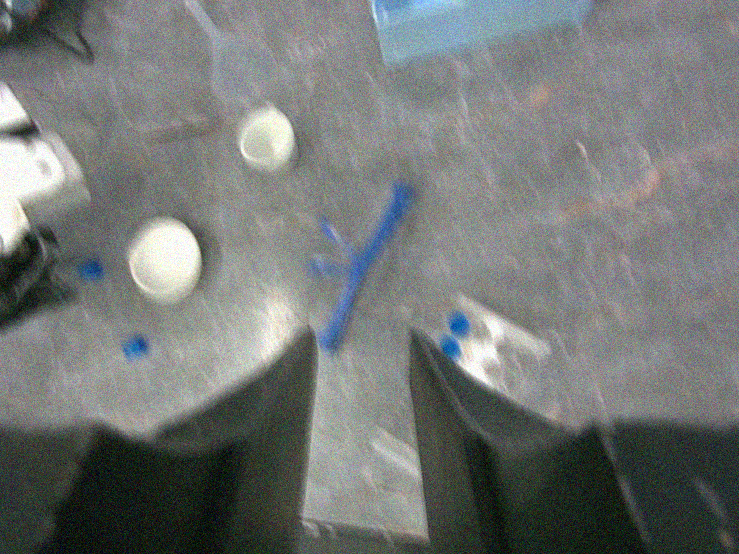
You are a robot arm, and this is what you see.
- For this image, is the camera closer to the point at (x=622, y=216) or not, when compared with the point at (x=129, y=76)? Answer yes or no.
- Yes.
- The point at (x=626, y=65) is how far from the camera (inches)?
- 14.3 inches.
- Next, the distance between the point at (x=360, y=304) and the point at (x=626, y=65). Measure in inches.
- 11.5 inches.
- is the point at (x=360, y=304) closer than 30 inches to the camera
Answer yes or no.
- Yes.
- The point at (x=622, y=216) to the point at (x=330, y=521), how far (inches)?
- 13.4 inches.
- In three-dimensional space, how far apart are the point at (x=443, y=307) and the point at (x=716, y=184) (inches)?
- 9.1 inches.
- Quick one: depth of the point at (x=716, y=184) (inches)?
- 13.7 inches.
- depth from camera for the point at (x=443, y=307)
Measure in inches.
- 14.5 inches.
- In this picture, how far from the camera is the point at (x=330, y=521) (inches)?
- 14.4 inches.
